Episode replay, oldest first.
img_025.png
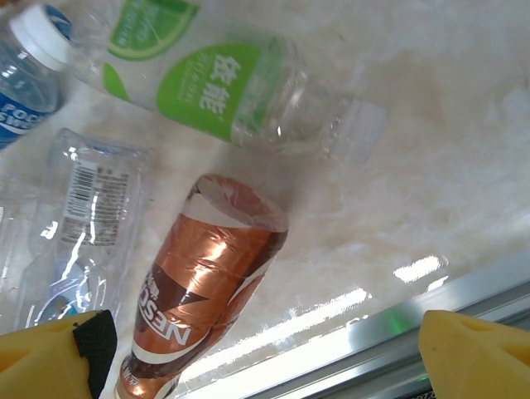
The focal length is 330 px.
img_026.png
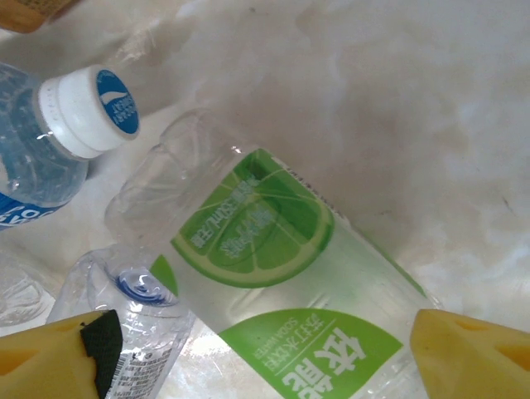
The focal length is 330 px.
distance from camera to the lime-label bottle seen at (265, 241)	3.7 inches
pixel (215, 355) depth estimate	6.4 inches
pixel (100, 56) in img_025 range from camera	6.2 inches
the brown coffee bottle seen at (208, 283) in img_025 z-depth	6.0 inches
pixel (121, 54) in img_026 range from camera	6.0 inches
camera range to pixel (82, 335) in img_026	3.0 inches
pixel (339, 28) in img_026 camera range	5.4 inches
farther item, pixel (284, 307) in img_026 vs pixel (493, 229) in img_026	pixel (493, 229) in img_026
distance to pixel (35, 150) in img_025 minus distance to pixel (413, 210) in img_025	1.4 inches
